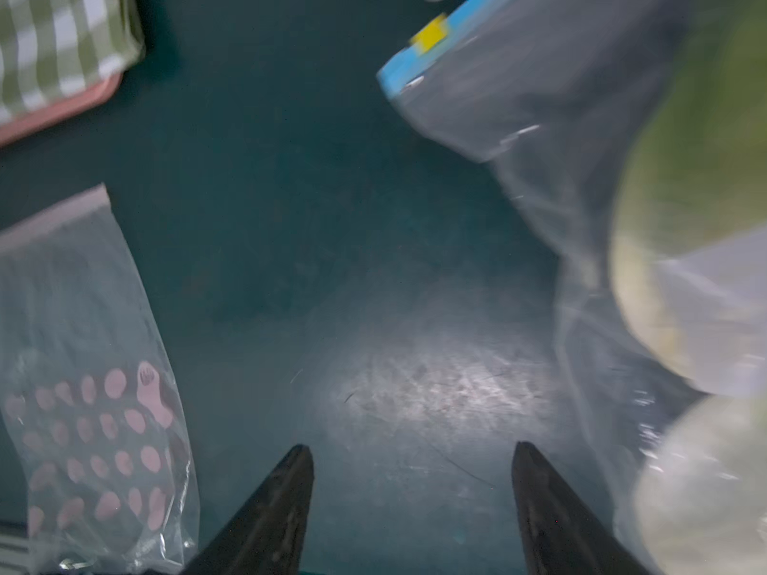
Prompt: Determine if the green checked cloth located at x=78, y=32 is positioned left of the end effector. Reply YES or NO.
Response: YES

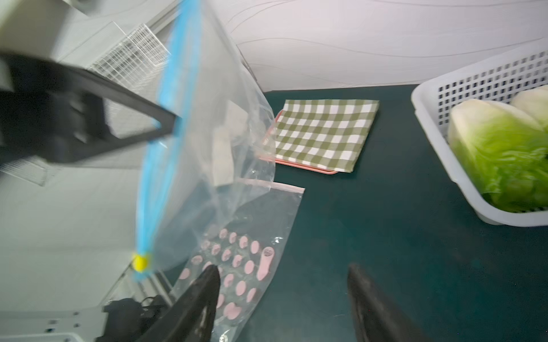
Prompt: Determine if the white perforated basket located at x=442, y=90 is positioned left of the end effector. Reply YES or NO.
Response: NO

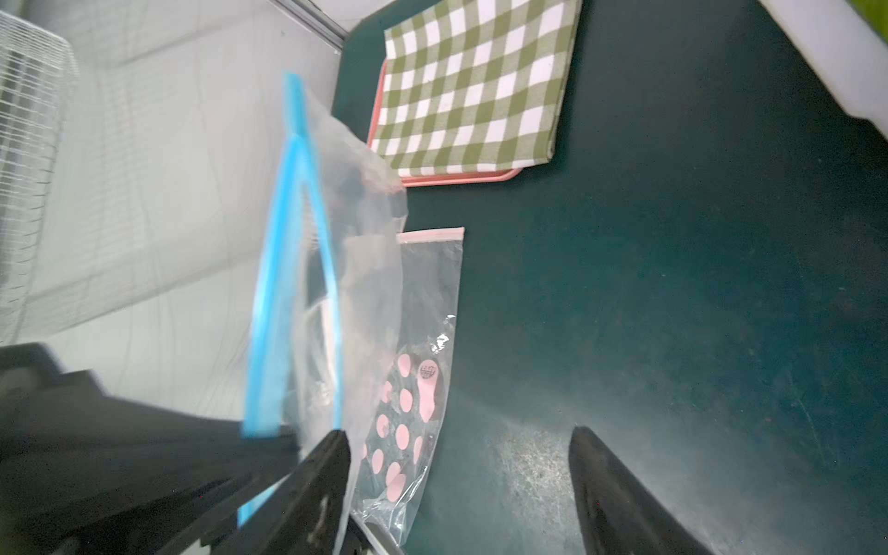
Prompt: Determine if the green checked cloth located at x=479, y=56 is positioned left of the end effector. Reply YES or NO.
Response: NO

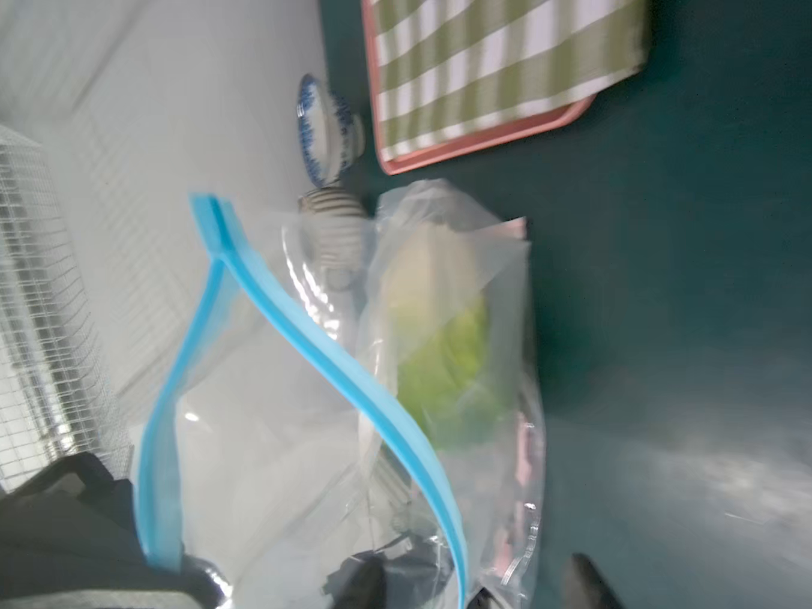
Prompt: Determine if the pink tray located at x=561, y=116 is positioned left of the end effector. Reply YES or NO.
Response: NO

